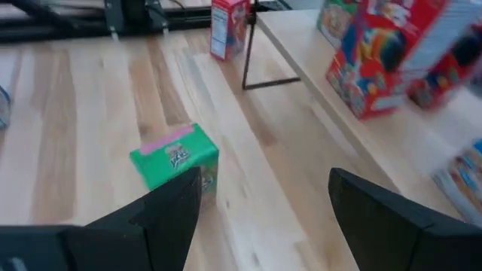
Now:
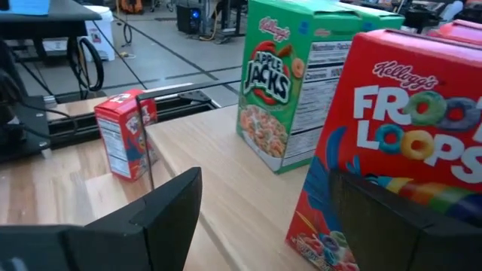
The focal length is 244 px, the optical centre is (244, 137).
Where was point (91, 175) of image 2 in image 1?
[196, 53]
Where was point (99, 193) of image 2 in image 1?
[203, 64]
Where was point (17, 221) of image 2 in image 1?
[158, 71]
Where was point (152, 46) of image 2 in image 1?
out of view
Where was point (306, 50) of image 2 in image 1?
out of view
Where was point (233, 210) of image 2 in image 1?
[311, 62]
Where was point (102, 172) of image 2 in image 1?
[203, 53]
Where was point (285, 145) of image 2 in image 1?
hidden
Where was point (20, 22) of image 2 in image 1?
out of view
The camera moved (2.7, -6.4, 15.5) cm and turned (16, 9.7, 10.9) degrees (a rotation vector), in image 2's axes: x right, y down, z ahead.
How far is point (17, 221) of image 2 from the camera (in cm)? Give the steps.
Same point in image 1: (158, 71)
Lens distortion: small
With the camera's turn undone = (158, 71) rotated by (-16, -9.7, -10.9) degrees = (106, 160)
Parallax in x = 106 - 17 = 89 px
Pixels from centre = 106 - 244 = -138 px
Depth = (focal length · move right - pixels from centre · move ahead) / parallax = (244 · 2.7 - (-138) · 15.5) / 89 = (658.8 - (-2139)) / 89 = 2797.8 / 89 = 31.4 cm
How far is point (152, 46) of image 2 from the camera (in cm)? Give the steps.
Same point in image 1: out of view, so can't triangulate
Depth ≈ 382.1 cm
